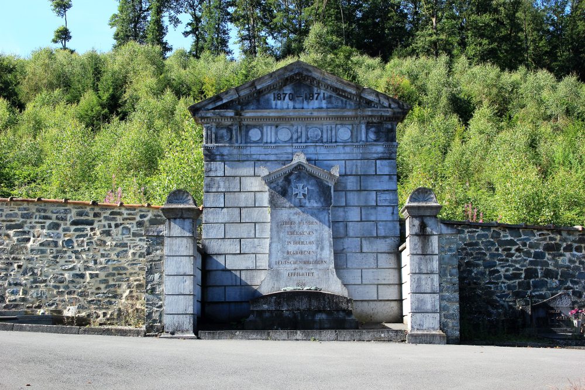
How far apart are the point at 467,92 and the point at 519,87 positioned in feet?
10.8

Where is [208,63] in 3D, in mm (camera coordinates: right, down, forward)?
(-5868, -9201, 45438)

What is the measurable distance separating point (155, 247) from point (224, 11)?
1700 inches

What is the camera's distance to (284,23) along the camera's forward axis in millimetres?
51125

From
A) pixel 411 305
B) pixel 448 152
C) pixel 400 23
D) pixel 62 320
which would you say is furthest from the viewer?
pixel 400 23

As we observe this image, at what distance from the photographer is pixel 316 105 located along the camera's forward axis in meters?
13.5

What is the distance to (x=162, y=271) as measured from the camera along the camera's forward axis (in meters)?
12.0

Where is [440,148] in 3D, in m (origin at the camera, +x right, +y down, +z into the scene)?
(7.46, -2.33, 32.72)

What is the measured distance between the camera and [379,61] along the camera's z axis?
4675 centimetres

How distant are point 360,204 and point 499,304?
14.0 feet

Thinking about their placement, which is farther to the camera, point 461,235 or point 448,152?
point 448,152

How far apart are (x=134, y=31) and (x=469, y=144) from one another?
109 ft

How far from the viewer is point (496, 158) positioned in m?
29.7

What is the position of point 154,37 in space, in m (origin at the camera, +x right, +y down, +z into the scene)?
(-11.14, -12.77, 52.56)

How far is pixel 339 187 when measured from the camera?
13.3 metres

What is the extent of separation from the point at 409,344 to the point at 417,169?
18.1 meters

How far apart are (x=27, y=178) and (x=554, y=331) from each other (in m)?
21.1

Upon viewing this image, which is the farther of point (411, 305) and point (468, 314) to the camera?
point (468, 314)

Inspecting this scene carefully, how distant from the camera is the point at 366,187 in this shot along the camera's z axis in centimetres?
1330

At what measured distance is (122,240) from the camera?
14258 millimetres

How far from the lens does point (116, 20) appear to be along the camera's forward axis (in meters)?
54.8

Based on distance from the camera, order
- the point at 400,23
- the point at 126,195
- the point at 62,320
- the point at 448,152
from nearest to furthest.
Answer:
the point at 62,320 → the point at 126,195 → the point at 448,152 → the point at 400,23

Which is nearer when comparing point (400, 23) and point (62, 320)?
point (62, 320)
